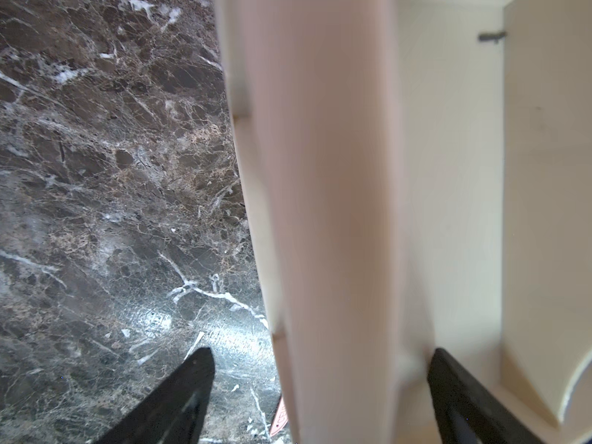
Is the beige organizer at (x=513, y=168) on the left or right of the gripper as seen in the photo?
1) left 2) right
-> 2
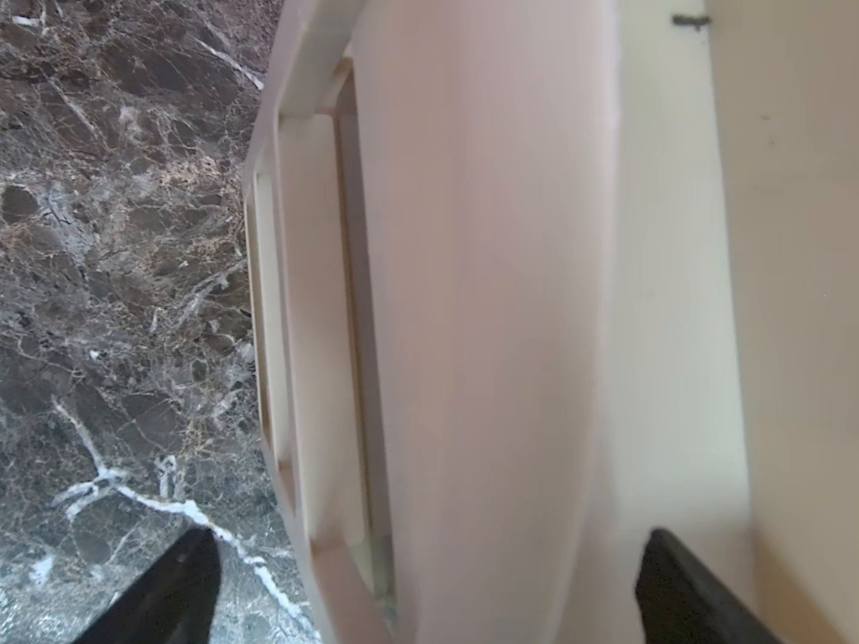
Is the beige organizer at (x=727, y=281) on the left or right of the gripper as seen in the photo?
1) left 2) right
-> 2
